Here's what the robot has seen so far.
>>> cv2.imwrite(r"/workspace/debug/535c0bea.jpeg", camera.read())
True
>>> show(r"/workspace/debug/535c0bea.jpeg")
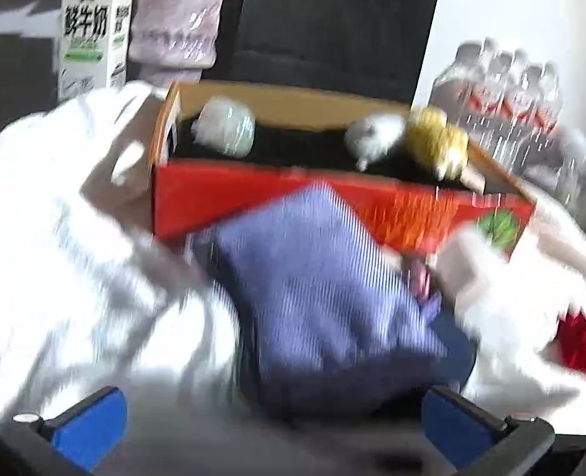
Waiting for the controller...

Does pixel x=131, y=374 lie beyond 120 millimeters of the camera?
Yep.
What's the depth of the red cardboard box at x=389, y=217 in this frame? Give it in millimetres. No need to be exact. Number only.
361
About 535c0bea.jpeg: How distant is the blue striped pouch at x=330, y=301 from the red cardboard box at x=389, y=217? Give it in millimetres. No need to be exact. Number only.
133
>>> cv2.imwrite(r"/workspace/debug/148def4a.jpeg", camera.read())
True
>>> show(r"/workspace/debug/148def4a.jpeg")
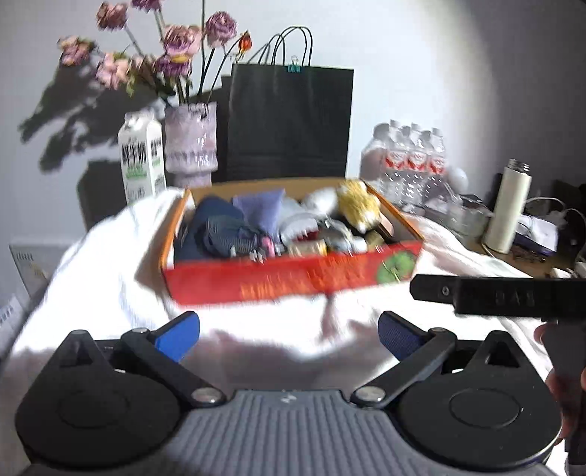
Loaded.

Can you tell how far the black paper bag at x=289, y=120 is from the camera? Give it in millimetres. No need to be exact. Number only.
544
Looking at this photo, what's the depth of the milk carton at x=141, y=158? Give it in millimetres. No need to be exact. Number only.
485
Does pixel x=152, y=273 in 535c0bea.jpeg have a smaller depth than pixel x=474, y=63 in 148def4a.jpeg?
Yep.
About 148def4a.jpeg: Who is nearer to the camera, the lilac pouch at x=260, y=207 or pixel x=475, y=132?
lilac pouch at x=260, y=207
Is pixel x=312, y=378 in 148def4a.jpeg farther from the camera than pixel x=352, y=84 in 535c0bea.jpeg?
Nope.
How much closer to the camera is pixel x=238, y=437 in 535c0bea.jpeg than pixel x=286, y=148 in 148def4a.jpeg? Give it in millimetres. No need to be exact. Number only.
358
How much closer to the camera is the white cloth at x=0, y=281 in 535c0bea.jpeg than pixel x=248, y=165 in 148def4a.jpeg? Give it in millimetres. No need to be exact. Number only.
290
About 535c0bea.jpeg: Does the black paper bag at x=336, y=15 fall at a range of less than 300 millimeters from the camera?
Nope.
